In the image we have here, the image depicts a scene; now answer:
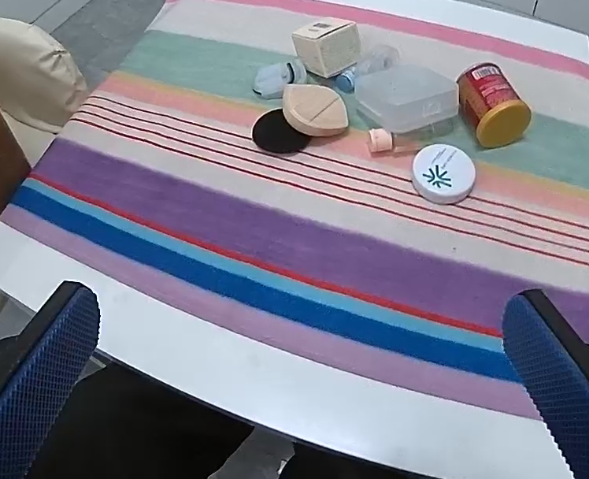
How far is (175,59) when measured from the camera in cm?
51.7

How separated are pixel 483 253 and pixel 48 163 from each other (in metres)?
0.421

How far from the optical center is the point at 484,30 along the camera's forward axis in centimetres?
51.7

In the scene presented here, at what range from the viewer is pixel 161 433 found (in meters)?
0.345

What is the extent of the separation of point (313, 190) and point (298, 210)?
2.5 cm

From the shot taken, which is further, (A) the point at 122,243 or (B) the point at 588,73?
(B) the point at 588,73

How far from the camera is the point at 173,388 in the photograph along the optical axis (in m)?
0.345

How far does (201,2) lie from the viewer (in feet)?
1.884

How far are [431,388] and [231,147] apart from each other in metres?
0.276

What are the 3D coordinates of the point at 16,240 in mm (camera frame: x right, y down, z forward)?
(-261, 11, 406)

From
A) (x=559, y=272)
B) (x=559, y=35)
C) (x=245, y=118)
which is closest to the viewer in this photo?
(x=559, y=272)

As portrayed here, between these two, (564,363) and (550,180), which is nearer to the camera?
(564,363)

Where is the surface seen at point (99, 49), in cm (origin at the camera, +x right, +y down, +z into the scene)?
(-57.8, -53.7, 125.9)

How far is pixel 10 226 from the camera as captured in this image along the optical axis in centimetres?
41.4

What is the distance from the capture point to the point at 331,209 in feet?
1.336

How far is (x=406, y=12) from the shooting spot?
21.24 inches

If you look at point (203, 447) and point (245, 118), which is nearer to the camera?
point (203, 447)

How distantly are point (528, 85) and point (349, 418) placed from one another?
1.273 feet

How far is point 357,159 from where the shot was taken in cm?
43.1

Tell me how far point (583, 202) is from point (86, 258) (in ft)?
1.465

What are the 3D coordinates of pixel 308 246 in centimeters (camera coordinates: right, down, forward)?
(1.1, 0.6, 39.1)

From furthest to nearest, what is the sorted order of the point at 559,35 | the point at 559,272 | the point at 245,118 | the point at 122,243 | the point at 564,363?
1. the point at 559,35
2. the point at 245,118
3. the point at 122,243
4. the point at 559,272
5. the point at 564,363

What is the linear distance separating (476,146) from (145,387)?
35.9 centimetres
